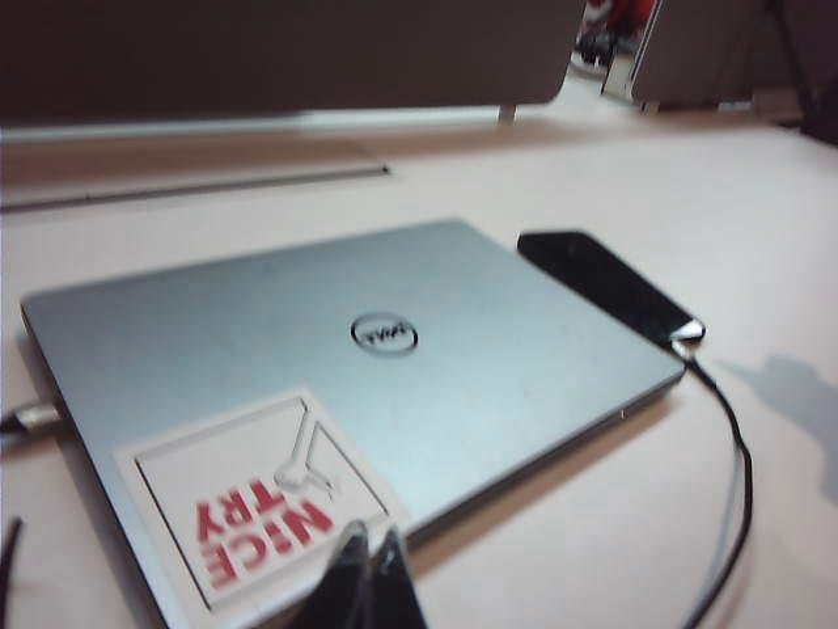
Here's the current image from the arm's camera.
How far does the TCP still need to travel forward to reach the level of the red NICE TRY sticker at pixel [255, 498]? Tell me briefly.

11.2 centimetres forward.

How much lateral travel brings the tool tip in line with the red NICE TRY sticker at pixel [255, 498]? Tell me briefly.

Roughly 6.3 centimetres left.

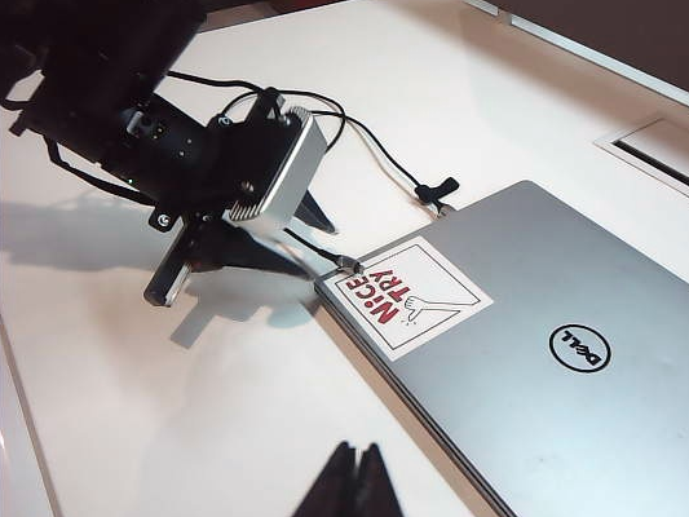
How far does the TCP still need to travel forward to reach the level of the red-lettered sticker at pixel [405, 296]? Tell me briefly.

28.0 centimetres forward.

